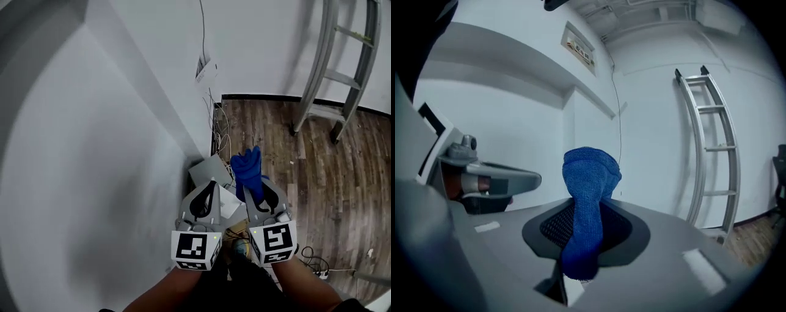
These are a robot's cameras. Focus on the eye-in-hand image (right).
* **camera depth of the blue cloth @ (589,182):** 97 mm
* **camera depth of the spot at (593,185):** 96 mm
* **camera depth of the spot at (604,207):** 89 mm
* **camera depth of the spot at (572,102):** 536 mm
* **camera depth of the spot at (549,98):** 512 mm
